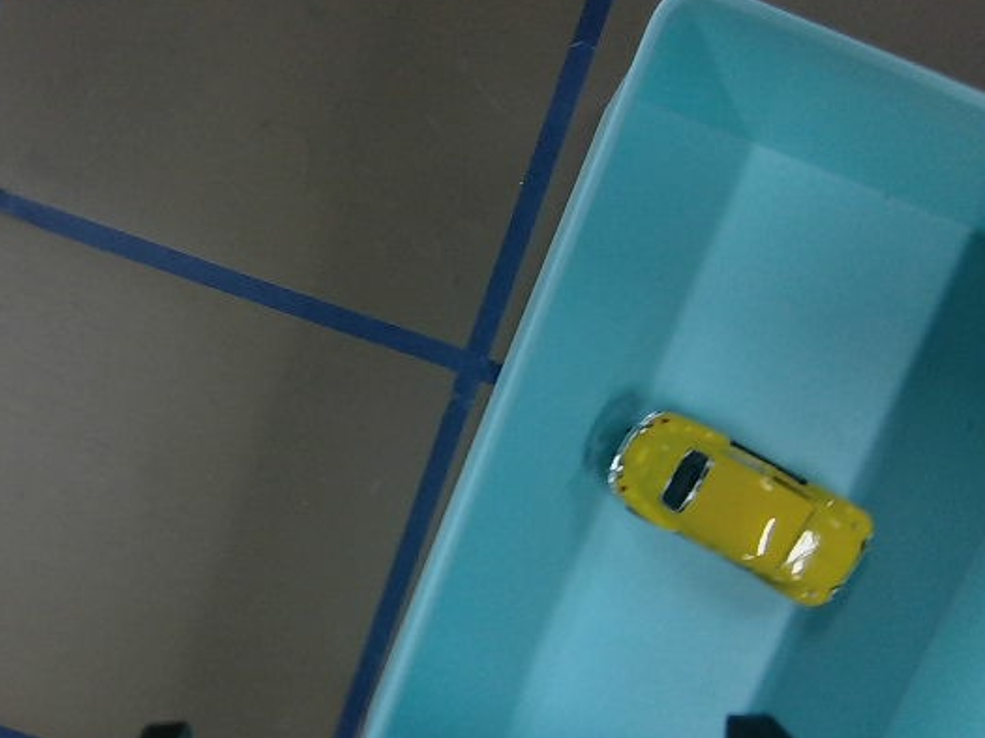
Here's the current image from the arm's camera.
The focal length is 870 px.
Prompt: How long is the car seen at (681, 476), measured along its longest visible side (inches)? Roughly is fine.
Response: 4 inches

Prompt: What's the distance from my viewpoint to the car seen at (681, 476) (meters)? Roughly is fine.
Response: 0.35 meters

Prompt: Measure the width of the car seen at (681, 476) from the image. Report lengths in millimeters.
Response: 41 millimeters

